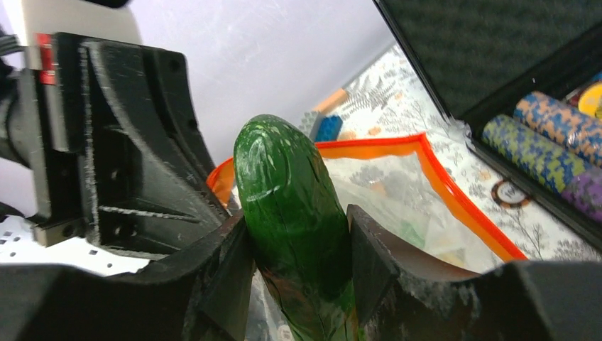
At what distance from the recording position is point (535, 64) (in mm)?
370

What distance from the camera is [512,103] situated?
0.360m

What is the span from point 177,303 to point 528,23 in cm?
46.4

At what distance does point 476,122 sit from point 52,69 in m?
0.397

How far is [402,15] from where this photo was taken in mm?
348

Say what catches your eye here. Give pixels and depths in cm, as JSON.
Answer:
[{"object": "green cucumber", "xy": [291, 206], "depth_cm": 10.9}]

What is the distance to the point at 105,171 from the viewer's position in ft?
0.473

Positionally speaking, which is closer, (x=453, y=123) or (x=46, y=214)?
(x=46, y=214)

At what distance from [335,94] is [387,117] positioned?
0.137 meters

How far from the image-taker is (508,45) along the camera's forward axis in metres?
0.364

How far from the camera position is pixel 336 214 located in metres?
0.121

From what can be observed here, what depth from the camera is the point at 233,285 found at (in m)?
0.094

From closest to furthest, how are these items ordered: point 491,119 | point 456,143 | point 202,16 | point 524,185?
point 524,185 < point 491,119 < point 456,143 < point 202,16

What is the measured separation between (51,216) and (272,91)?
0.557m

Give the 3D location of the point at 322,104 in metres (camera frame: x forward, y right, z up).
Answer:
(0.607, 0.037, 0.138)

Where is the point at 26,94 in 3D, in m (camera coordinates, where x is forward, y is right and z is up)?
(0.129, -0.118, 0.034)

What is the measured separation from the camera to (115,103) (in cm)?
12.9

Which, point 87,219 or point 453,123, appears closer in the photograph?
point 87,219
